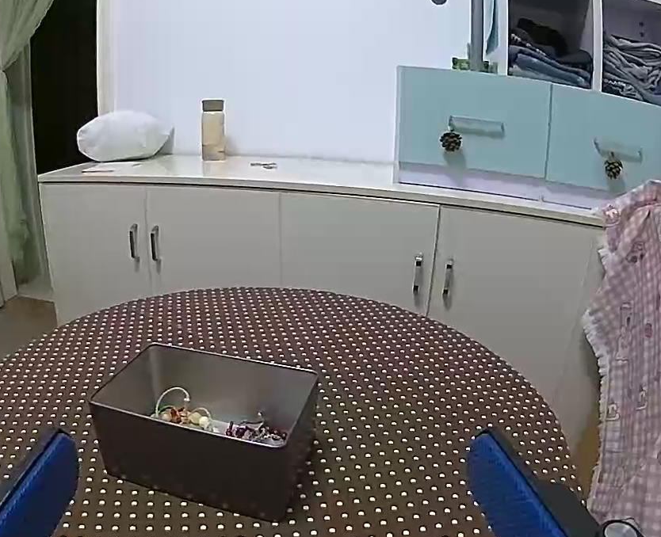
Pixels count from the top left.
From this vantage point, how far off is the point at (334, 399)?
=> Approximately 16.8in
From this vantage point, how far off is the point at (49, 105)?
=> Approximately 86.2in
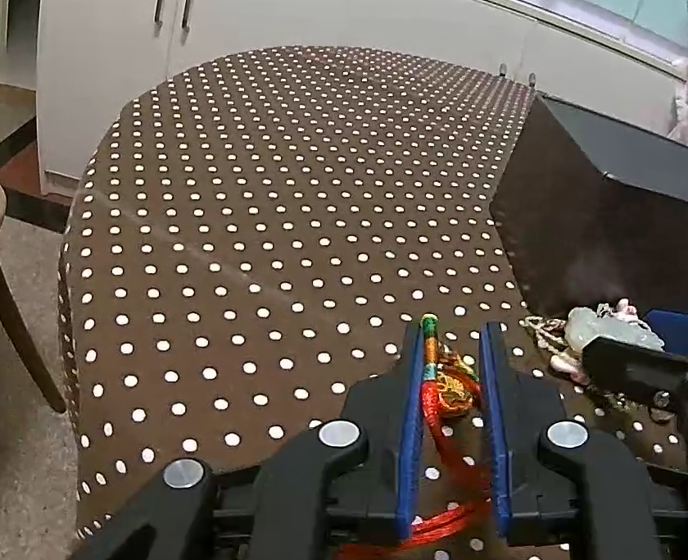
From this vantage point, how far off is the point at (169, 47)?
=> Approximately 38.3in
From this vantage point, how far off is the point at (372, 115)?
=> Approximately 12.7in
